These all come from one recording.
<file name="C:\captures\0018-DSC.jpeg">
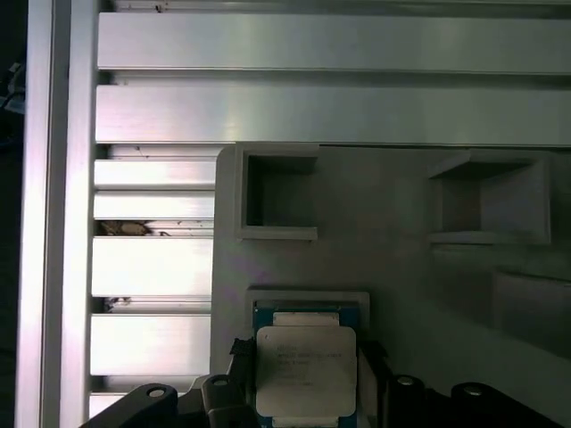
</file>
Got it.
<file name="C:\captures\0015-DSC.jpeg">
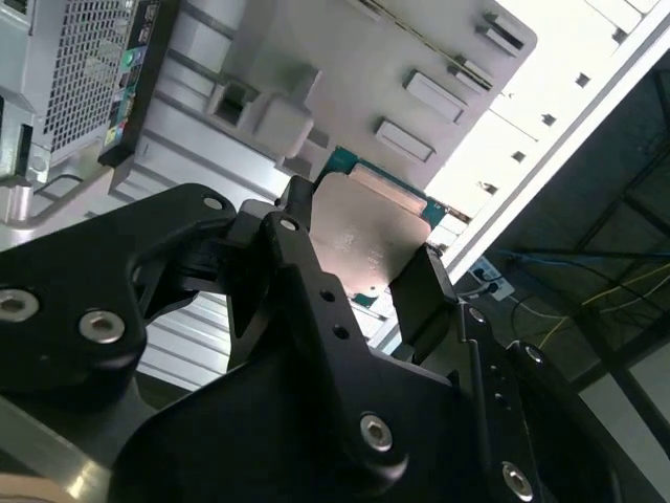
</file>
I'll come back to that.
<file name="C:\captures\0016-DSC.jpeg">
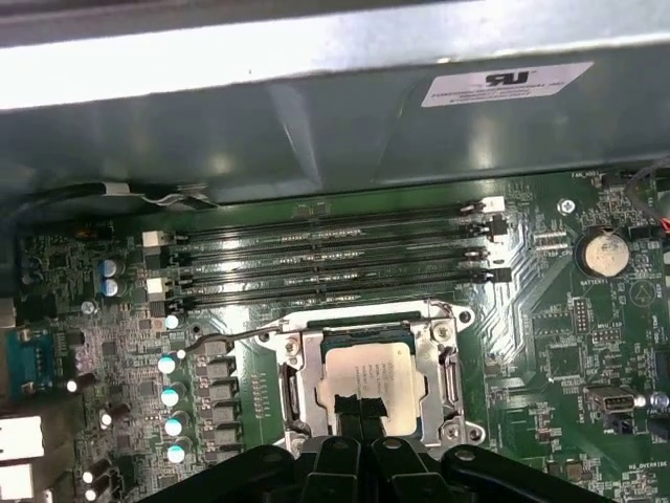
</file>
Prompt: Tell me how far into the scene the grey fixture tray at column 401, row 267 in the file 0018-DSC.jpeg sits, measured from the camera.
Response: about 18 cm

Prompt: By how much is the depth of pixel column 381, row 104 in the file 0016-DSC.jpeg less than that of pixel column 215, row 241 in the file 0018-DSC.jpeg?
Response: 9 cm

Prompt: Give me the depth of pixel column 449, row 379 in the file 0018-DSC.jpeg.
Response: about 18 cm

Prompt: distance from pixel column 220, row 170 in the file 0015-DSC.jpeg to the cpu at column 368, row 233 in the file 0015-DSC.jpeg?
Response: about 30 cm

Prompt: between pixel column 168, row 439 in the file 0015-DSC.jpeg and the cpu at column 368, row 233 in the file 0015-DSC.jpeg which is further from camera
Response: the cpu at column 368, row 233 in the file 0015-DSC.jpeg

